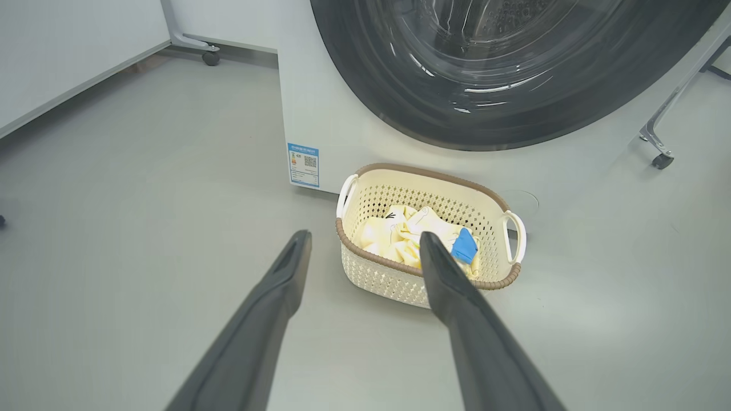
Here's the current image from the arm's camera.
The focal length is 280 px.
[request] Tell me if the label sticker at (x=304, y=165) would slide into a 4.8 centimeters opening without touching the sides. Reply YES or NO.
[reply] NO
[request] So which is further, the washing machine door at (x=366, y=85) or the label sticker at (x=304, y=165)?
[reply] The label sticker
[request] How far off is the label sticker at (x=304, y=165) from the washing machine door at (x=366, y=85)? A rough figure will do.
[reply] ~24 centimeters
